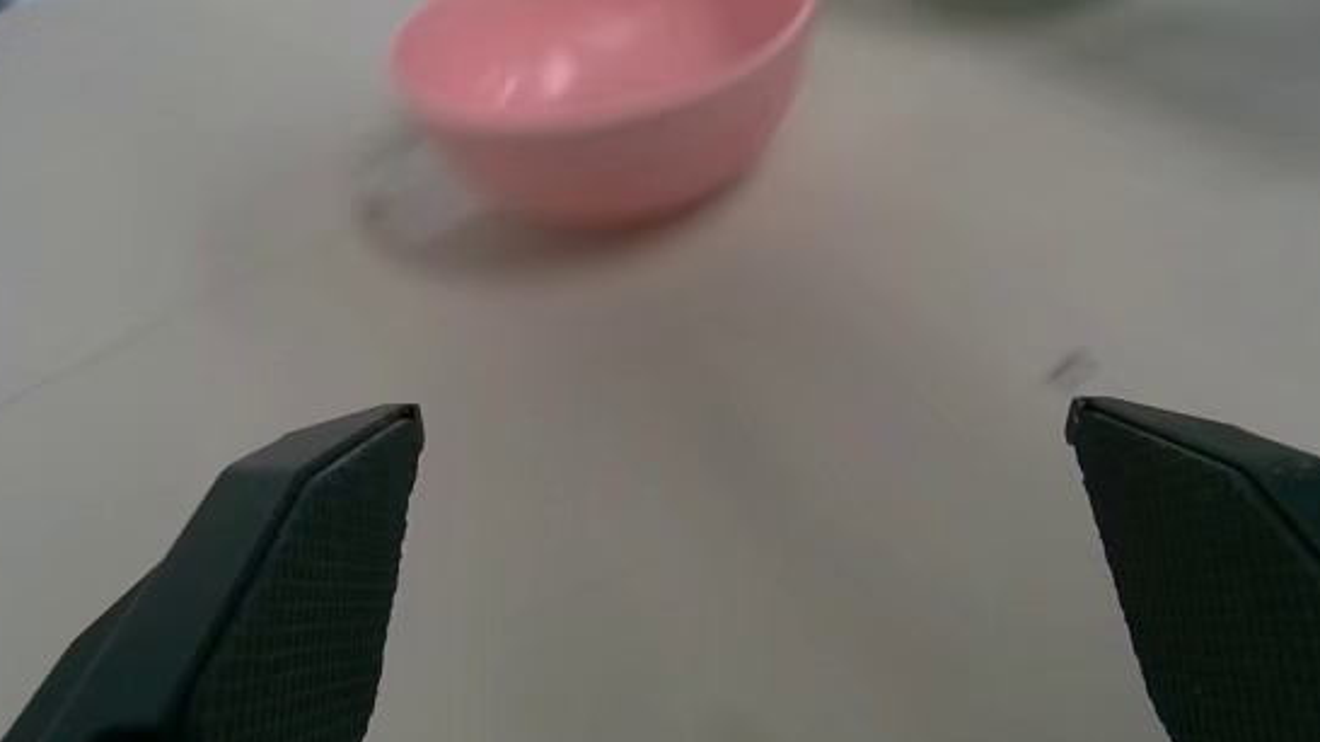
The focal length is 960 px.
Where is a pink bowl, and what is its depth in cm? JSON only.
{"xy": [608, 73], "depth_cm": 34.6}
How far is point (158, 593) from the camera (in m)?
0.064
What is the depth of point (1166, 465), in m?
0.084
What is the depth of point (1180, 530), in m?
0.082
